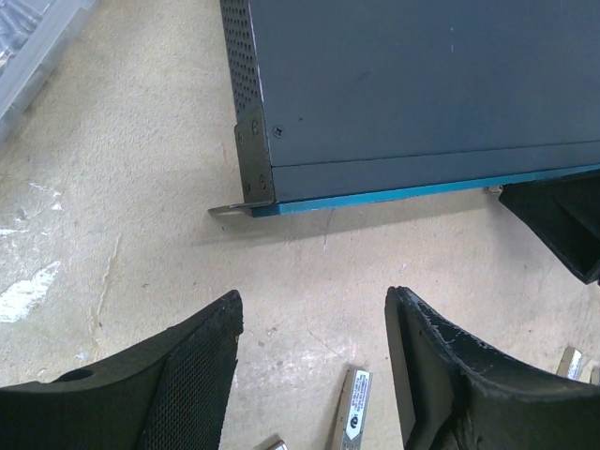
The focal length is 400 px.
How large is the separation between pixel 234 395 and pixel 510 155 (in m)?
0.20

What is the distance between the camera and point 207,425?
11.0 centimetres

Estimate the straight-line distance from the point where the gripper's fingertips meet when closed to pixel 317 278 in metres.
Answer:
0.08

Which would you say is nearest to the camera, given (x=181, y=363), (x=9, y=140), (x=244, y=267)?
(x=181, y=363)

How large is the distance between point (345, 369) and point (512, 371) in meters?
0.17

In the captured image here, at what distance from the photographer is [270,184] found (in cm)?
17.3

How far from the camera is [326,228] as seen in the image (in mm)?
229

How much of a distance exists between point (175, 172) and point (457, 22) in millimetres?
169

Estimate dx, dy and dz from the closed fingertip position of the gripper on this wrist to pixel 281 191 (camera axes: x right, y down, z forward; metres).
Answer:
(-0.015, -0.039, 0.024)

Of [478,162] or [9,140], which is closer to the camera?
[9,140]

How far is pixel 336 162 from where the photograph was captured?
18.3 centimetres

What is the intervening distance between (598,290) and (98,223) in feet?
1.27

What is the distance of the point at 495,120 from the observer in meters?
0.22

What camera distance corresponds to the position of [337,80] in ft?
0.60

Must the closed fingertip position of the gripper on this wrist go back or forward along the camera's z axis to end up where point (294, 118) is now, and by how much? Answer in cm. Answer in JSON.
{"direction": "forward", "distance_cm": 2.6}

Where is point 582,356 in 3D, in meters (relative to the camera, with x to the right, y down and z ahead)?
(0.242, 0.113, 0.318)

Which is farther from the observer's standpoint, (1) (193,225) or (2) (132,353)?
(1) (193,225)

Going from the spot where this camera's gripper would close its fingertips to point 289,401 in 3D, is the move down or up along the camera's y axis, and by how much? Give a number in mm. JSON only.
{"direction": "down", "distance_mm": 70}

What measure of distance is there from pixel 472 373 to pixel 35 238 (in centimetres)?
17.7

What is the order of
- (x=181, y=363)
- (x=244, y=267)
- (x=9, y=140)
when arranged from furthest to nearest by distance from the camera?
(x=244, y=267) > (x=9, y=140) > (x=181, y=363)

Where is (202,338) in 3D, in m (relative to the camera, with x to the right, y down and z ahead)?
(-0.025, 0.029, 0.105)

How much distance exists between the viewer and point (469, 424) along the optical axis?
0.07 metres

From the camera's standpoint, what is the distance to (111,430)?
64mm

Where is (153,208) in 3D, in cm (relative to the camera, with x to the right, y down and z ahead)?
(-6.7, -0.8, 19.5)

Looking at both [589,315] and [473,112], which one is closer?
[473,112]

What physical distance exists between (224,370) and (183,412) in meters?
0.03

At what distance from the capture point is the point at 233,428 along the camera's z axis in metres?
0.21
